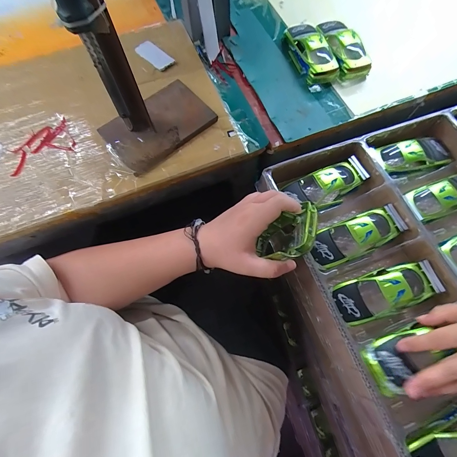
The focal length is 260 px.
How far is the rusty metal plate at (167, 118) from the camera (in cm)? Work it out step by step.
Endpoints: (116, 155), (197, 96)
Real size ~ 15.3 cm
Size in pixels = sqrt((197 - 116)**2 + (155 - 96)**2) = 100 px
Distance = focal length * real size / size in pixels = 260 * 15.3 / 100 = 39.8 cm
